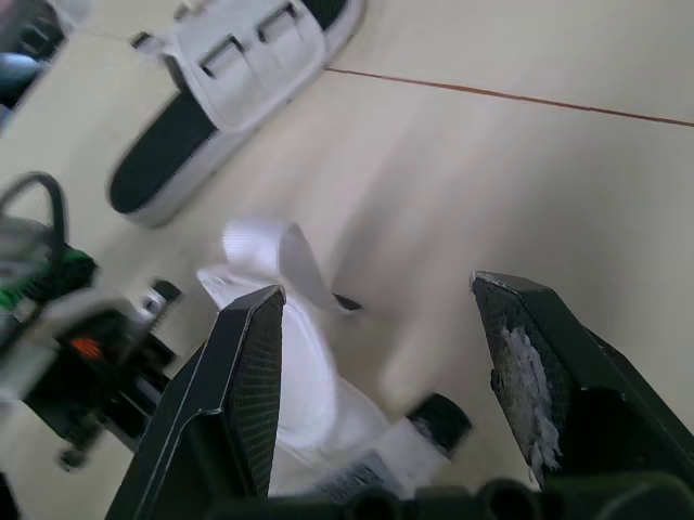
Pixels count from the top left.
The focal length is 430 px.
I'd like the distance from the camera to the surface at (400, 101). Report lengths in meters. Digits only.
0.267
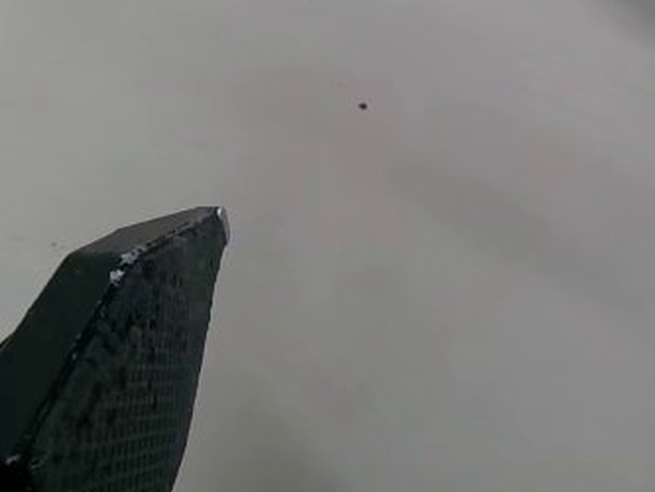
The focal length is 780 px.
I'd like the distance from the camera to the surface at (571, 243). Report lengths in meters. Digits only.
0.185
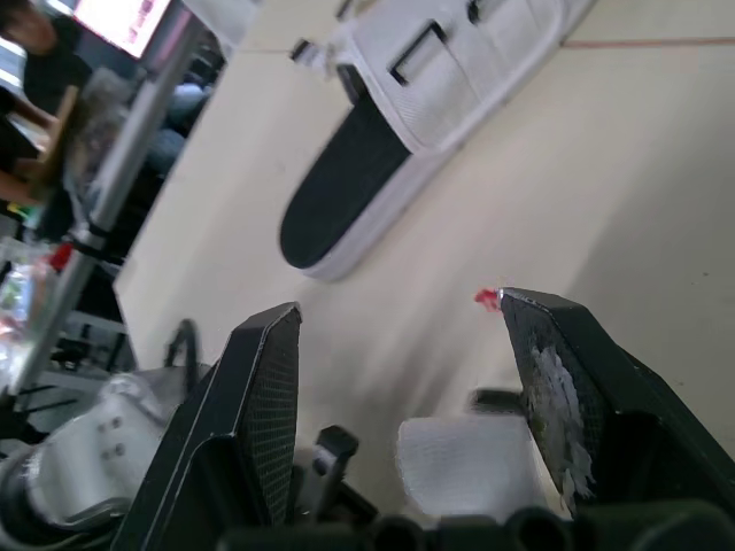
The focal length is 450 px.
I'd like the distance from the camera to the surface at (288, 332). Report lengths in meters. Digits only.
0.090
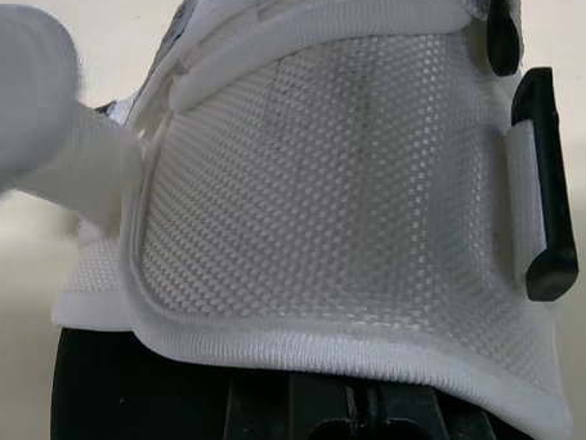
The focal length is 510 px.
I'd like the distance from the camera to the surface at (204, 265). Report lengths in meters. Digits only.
0.075
